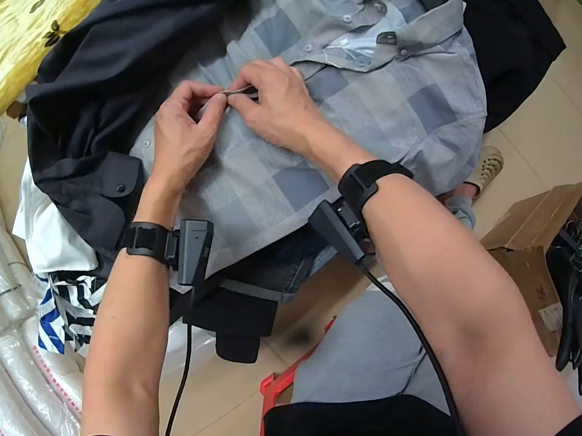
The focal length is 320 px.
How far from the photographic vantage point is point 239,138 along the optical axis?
37.6cm

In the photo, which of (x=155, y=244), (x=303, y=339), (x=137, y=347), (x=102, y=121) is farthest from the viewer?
(x=303, y=339)

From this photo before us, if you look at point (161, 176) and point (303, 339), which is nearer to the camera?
point (161, 176)

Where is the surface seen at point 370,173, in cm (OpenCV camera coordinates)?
(6.8, -3.7, 26.6)

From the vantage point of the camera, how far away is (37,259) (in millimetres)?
382

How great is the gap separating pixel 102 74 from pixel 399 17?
0.39 metres

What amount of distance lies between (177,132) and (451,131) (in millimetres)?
332

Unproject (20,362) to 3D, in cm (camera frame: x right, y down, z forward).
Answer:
(-92.0, 52.3, 72.8)

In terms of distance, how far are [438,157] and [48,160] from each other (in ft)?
1.71

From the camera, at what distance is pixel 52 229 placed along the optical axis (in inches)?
14.84

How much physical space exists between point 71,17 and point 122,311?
21.49 inches

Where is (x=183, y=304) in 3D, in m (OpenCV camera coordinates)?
(-0.176, 0.146, 0.496)

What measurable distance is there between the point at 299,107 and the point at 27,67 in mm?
525

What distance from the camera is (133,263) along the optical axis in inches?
11.19

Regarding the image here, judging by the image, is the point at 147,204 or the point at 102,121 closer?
the point at 147,204

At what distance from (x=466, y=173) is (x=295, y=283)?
0.31 metres

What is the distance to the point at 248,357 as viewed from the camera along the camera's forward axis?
21.53 inches

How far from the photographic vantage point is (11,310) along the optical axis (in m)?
0.82

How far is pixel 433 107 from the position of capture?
354 mm

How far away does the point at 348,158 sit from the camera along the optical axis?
282mm

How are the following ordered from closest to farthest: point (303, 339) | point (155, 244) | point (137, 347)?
point (137, 347), point (155, 244), point (303, 339)

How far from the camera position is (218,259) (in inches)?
17.62

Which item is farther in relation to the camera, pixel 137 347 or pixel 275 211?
pixel 275 211
